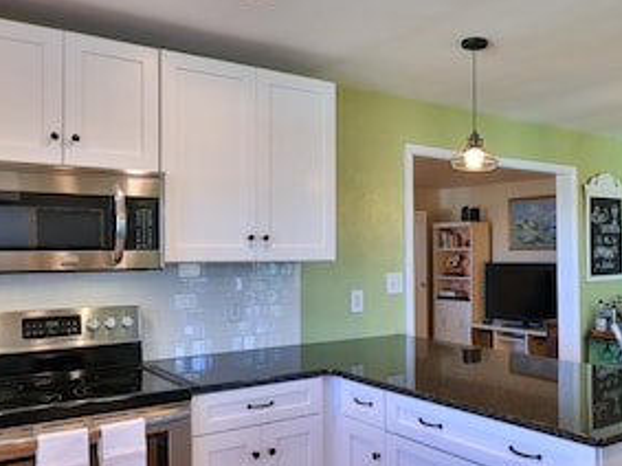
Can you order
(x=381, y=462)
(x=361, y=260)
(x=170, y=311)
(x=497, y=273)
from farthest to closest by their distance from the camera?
(x=497, y=273) > (x=361, y=260) > (x=170, y=311) > (x=381, y=462)

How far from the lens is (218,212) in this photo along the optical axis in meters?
2.65

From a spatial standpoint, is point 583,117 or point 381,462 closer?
point 381,462

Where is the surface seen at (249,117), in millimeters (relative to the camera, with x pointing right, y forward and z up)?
(-262, 2738, 503)

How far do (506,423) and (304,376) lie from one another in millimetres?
944

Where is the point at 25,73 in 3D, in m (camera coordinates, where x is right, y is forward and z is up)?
(-1.00, 2.26, 0.56)

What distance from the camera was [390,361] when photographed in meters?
2.67

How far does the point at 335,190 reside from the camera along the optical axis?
307 cm

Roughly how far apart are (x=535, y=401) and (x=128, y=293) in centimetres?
171

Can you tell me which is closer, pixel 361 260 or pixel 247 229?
pixel 247 229

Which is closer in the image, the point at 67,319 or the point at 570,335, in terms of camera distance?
the point at 67,319

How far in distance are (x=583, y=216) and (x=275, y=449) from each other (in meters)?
3.21

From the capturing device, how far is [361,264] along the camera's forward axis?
341 centimetres

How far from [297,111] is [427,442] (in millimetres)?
1571

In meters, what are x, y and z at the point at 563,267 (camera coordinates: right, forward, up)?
(1.94, 4.60, -0.26)

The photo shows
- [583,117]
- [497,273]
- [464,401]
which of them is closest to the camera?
[464,401]

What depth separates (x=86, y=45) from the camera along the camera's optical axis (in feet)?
7.79

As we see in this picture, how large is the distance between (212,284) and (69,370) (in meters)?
0.71

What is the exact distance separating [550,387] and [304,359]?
3.59ft

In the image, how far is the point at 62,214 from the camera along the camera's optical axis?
2322mm

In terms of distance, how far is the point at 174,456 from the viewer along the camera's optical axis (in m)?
2.20

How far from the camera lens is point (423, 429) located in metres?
2.15

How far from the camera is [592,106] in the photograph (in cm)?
381
